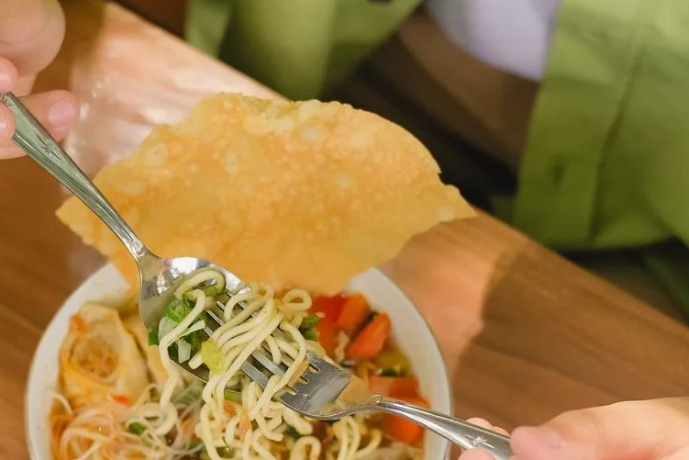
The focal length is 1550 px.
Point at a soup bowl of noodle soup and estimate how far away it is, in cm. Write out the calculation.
Position in the image: (231, 438)
Edge pixels: (29, 426), (445, 450)
Apparent span = √((445 − 29)² + (450 − 426)²) = 417 px
True span ≈ 17.0 cm
Distance from the camera = focal length × true span / apparent span = 1550 × 17.0 / 417 = 63.2 cm
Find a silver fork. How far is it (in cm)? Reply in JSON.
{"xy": [356, 398], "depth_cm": 58.1}
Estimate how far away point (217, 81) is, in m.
0.72
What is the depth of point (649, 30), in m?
0.66
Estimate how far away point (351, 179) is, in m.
0.61
